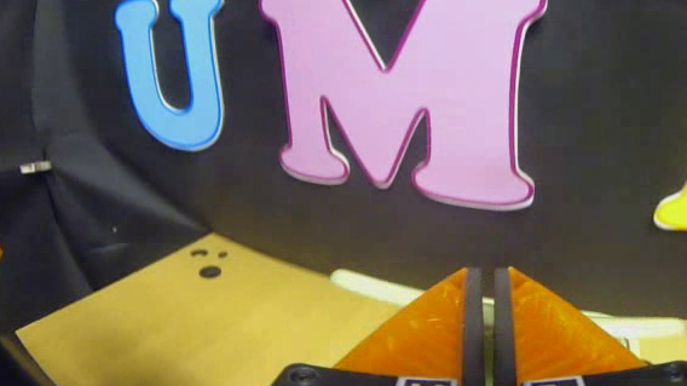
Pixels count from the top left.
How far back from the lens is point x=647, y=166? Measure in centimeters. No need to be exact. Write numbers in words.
Thirty-one centimetres
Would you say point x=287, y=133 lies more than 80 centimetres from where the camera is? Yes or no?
No
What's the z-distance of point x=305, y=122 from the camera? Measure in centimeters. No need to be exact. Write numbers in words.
Fifty centimetres
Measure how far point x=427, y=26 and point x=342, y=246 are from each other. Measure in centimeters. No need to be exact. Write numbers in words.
Forty-three centimetres
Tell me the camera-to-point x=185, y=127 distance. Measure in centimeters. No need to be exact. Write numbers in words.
Sixty-three centimetres
